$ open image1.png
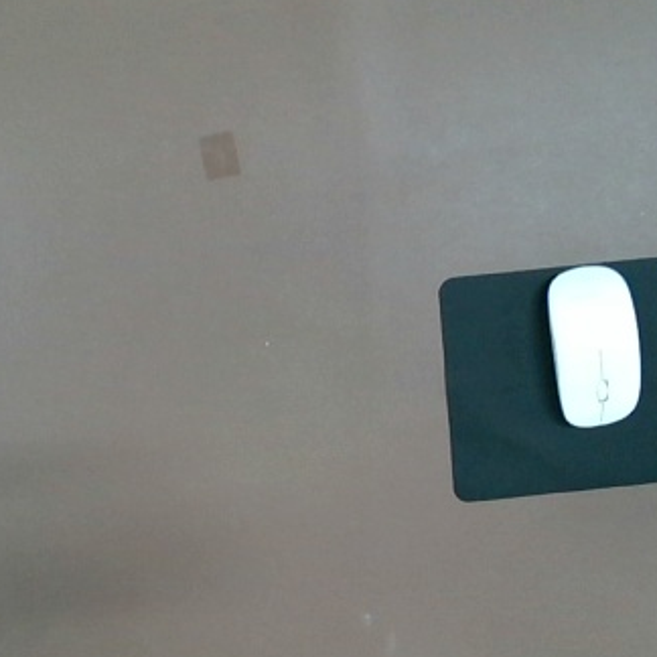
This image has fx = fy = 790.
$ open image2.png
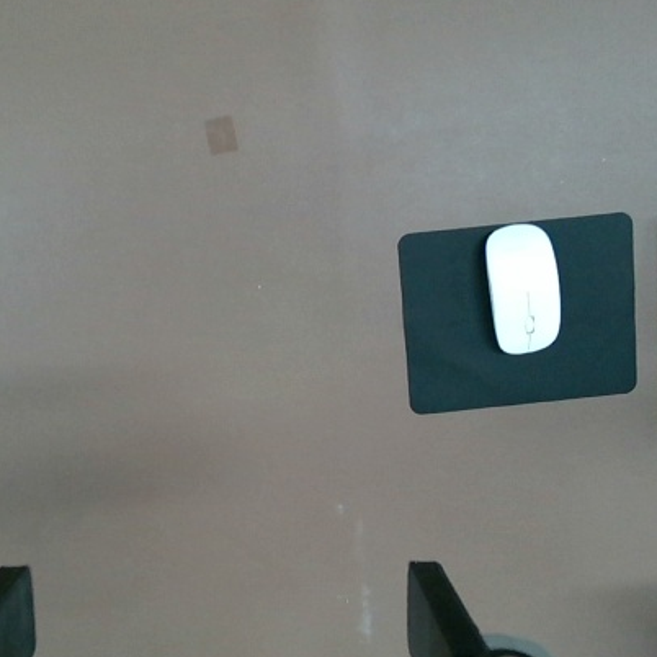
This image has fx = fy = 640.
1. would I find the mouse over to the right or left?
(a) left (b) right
(b) right
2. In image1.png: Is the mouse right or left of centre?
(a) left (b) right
(b) right
